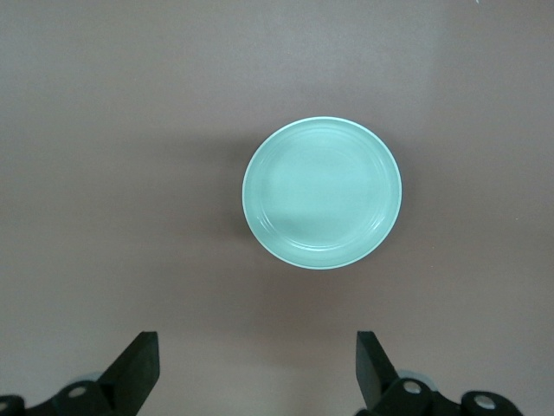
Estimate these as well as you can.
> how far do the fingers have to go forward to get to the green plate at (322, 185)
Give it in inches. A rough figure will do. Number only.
11
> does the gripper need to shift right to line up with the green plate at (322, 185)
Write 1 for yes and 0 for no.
1
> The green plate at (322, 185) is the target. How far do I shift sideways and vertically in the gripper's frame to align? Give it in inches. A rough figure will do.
right by 3 and up by 3
